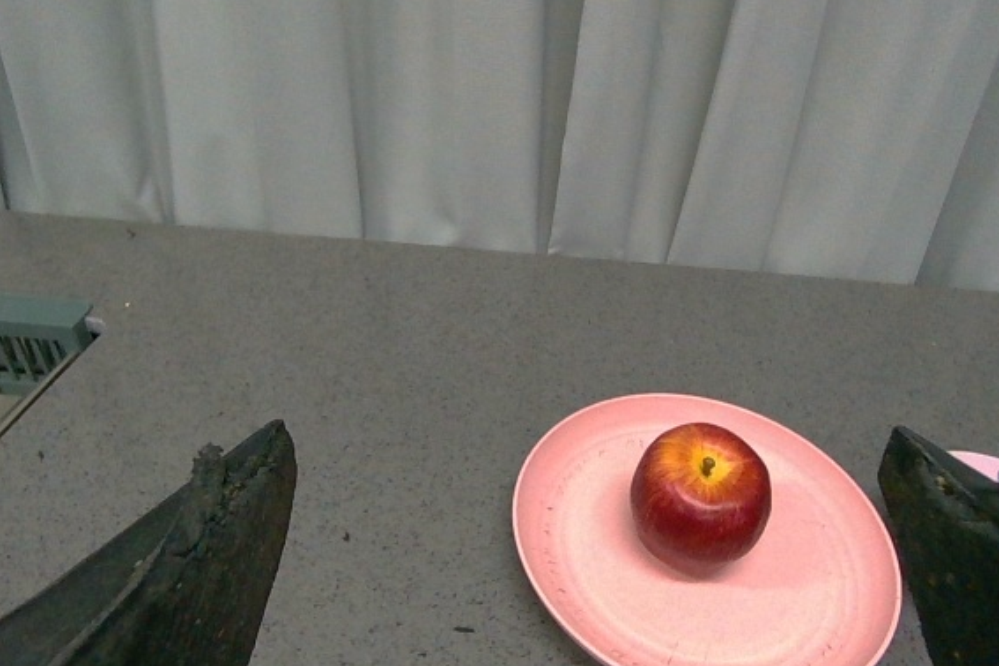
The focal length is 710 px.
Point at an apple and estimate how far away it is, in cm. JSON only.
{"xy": [700, 483], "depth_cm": 38.7}
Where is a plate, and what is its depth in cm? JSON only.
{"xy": [774, 635], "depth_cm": 38.5}
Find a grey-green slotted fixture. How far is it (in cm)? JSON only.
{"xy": [14, 342], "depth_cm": 61.8}
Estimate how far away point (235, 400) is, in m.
0.532
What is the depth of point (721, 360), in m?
0.612
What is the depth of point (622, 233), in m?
0.738
